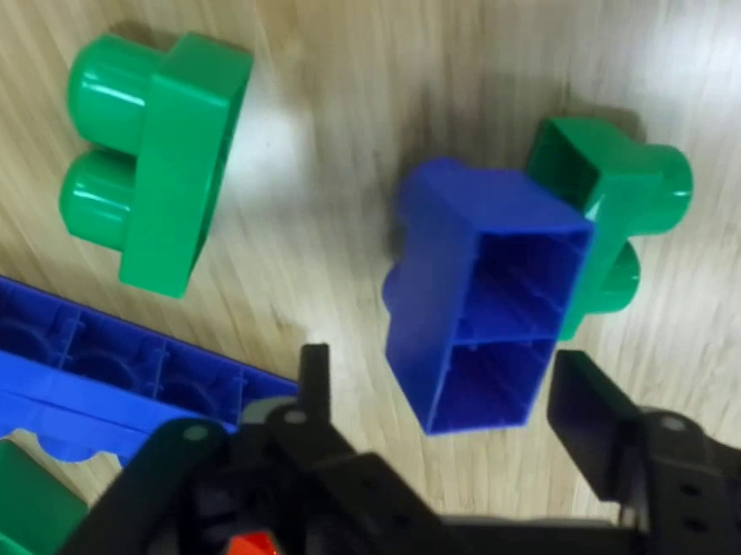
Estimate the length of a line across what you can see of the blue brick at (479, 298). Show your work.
Real span: about 7.3 cm
Opposite edges: (456, 432), (502, 170)
Span in the image = sqrt((502 - 456)^2 + (432 - 170)^2) = 266 px
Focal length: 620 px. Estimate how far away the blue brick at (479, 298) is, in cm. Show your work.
Distance from the camera = focal length * real span / span in the image = 620 * 7.3 / 266 = 17.0 cm
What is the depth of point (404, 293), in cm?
18.2
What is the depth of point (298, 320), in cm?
23.2
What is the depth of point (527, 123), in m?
0.181
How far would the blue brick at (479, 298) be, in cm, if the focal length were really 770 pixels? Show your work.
Distance from the camera = focal length * real span / span in the image = 770 * 7.3 / 266 = 21.1 cm
